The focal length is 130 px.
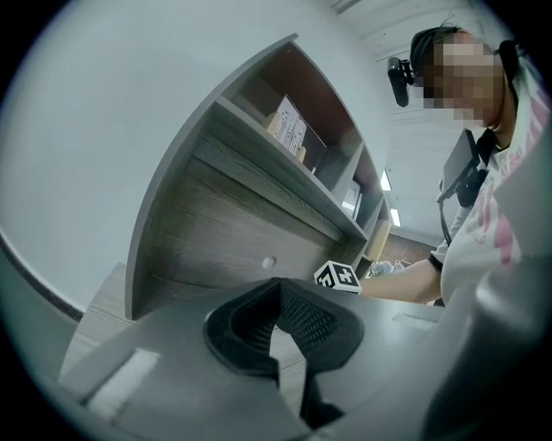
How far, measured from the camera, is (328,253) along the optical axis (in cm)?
55.2

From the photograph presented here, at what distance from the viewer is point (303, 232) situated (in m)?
0.43

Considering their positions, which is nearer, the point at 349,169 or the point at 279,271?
the point at 349,169

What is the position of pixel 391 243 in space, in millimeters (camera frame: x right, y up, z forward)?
(4160, -991, 3842)

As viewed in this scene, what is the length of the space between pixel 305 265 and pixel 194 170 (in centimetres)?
48.2

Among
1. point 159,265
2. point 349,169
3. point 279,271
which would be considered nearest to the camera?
point 159,265

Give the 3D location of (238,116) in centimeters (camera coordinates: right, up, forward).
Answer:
(-4.8, 12.4, 13.5)

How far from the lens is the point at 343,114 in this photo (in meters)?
0.25

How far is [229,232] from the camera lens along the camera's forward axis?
303 millimetres

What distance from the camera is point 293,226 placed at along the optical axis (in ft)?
1.33

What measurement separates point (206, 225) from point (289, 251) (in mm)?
270

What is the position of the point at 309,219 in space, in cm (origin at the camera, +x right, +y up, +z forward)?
(10.2, -0.9, 41.3)

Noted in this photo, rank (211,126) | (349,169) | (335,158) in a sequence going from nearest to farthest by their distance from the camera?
(211,126) < (349,169) < (335,158)

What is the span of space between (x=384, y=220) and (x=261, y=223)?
720mm

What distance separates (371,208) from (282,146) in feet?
1.71

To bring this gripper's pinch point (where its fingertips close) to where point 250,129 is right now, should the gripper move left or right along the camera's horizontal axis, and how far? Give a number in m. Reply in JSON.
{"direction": "left", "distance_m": 0.044}

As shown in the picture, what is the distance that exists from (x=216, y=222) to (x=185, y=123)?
212mm

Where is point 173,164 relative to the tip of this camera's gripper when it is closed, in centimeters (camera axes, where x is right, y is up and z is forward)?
(-13.6, 11.7, 2.0)

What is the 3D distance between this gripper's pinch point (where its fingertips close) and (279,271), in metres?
0.34

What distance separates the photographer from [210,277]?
29.8 centimetres

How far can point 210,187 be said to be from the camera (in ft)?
0.83

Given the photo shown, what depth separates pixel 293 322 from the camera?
7.9cm

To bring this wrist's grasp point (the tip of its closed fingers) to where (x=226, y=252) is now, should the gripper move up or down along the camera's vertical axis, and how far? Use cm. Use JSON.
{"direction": "down", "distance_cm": 3.9}

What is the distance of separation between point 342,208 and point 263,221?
0.20 meters

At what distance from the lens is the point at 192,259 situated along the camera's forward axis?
266 mm

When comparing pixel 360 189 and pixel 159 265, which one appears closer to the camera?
pixel 159 265

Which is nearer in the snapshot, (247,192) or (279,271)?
(247,192)
